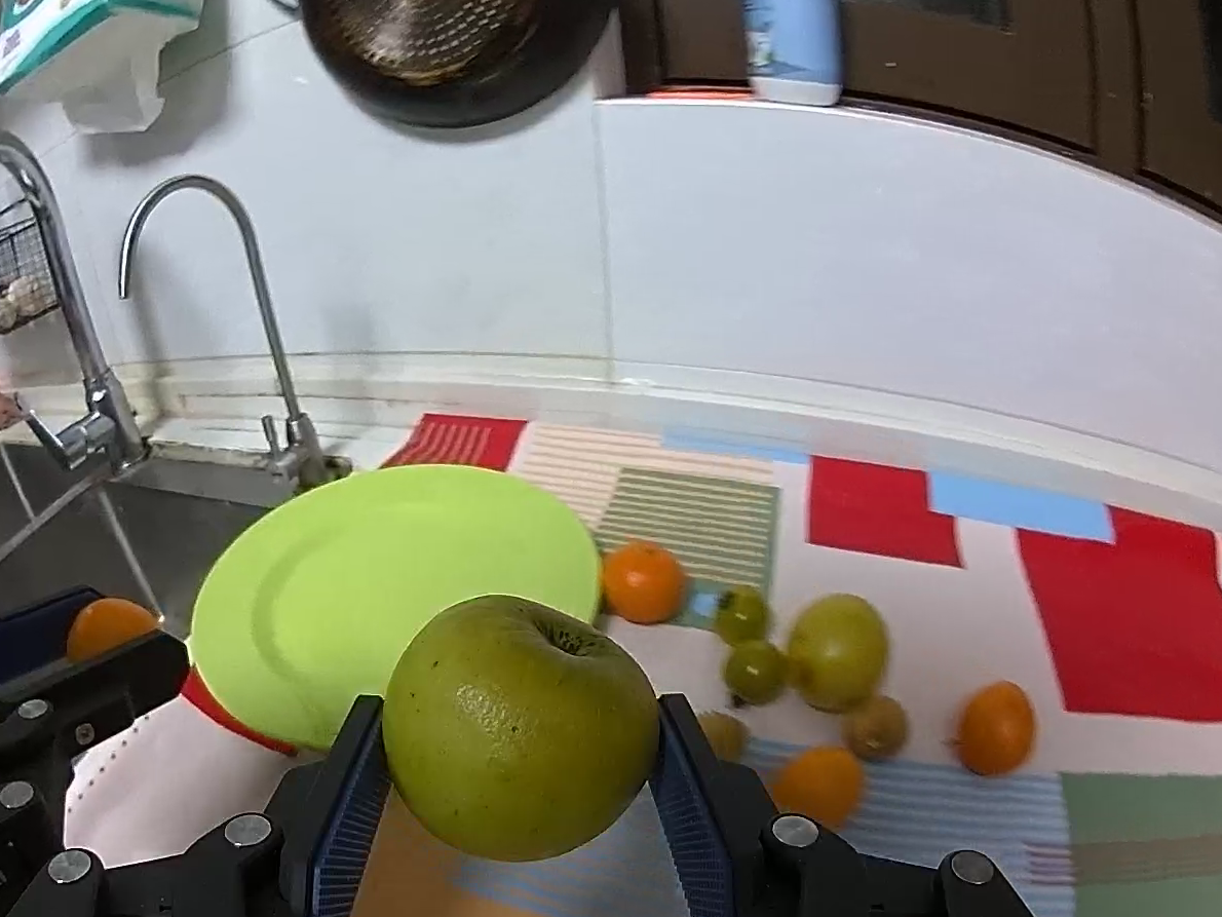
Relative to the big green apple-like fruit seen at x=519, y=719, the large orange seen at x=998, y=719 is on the right in the image.
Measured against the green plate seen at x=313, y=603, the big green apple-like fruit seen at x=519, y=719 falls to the right in the image.
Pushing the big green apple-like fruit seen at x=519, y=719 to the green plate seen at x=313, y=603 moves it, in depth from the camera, farther
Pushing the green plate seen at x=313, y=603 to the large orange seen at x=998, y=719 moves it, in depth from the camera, closer
